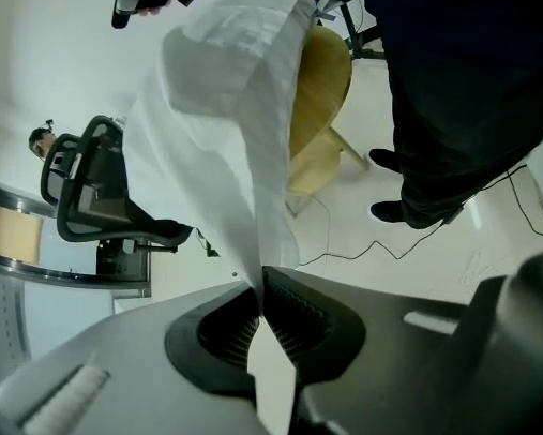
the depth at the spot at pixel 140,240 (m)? 0.841 meters
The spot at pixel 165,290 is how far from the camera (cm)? 187.1 centimeters
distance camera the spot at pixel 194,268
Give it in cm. 154.0 centimeters
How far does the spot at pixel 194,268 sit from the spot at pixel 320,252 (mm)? 1275 millimeters
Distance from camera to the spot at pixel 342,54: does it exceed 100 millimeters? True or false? true
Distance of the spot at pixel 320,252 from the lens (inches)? 35.3 inches
